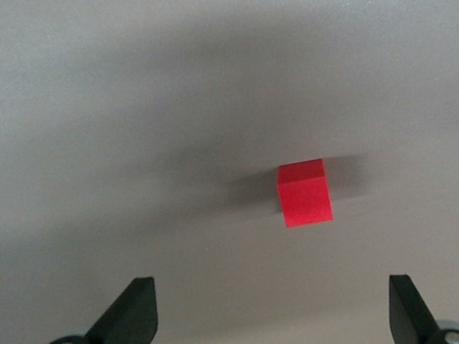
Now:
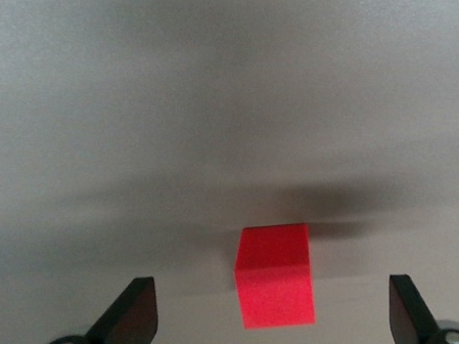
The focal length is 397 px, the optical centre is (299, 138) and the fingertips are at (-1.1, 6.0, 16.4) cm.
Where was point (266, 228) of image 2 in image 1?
[294, 165]
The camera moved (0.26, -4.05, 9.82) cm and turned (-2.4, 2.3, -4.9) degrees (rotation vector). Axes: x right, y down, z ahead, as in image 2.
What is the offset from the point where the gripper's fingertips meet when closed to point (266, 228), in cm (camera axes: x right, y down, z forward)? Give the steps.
In image 1: (294, 165)
Lens distortion: small
Without the rotation = (294, 165) rotated by (2.4, -2.3, 4.9) degrees = (277, 147)
Disparity in y = 147 - 228 = -81 px
Pixels from centre = 147 - 138 = 9 px
Depth = (focal length * move down - pixels from centre * move ahead) / disparity = (397 * (-4.05) - 9 * 9.82) / (-81) = (-1607.85 - 88.38) / (-81) = -1696.23 / (-81) = 20.9 cm
Right of the camera = (x - centre x) * depth / focal length = (266 - 299) * 20.9 / 397 = -1.7 cm
Down from the camera = (y - centre y) * depth / focal length = (228 - 138) * 20.9 / 397 = 4.7 cm
Offset = (right, down, depth) - fingertips = (-1.7, 4.7, 20.9) - (-1.1, 6.0, 16.4) = (-0.6, -1.3, 4.5) cm
Between the fingers? no
